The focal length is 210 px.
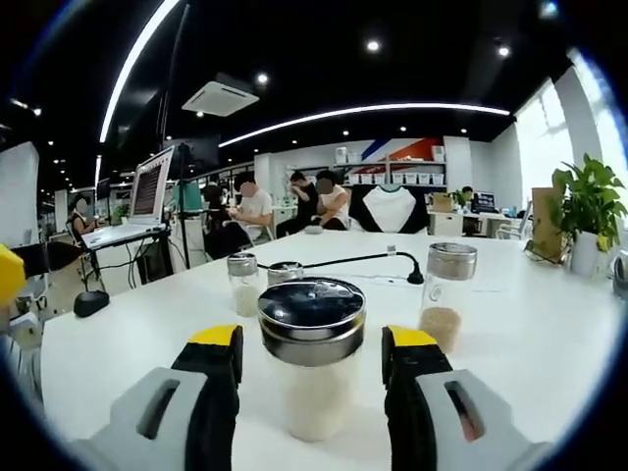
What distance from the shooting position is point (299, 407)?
0.277 feet

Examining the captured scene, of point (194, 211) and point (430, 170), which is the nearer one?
point (194, 211)

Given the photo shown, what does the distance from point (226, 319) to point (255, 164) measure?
6.473m

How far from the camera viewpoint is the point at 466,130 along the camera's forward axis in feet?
10.912

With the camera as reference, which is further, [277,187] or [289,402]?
[277,187]

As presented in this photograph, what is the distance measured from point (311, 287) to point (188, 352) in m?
0.069

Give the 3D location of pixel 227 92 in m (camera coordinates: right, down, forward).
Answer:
(-1.169, -1.952, 2.173)

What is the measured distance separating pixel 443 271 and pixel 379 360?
0.378 ft

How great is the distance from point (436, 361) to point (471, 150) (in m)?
5.386

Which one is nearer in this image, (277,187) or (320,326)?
(320,326)

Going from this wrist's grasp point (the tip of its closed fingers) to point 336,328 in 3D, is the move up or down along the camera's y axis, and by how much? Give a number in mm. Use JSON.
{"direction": "up", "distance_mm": 18}

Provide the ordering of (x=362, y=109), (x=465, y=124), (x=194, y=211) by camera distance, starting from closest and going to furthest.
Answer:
(x=194, y=211)
(x=362, y=109)
(x=465, y=124)

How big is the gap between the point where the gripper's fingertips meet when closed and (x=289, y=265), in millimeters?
126

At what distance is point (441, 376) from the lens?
0.051 metres

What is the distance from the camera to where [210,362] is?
6.2 cm

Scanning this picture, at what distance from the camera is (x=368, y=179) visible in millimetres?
4830

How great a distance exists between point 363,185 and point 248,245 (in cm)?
127.4

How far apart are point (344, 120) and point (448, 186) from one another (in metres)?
2.871

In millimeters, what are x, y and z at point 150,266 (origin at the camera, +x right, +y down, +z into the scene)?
(-1720, 337, 1690)

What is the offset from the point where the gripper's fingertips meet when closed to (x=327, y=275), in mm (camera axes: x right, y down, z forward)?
(22, 34, 323)

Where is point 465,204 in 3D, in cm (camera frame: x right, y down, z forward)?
(212.3, -41.8, 227.3)

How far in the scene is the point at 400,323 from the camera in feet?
0.816

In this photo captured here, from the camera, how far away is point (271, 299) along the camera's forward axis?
9.4cm

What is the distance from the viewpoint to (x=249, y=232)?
201.7 centimetres

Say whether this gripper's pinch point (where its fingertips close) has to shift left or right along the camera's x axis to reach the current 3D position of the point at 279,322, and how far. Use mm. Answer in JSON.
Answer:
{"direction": "left", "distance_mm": 25}

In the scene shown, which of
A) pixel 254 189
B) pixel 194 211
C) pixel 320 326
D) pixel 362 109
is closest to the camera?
pixel 320 326

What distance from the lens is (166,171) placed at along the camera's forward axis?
1.554 feet
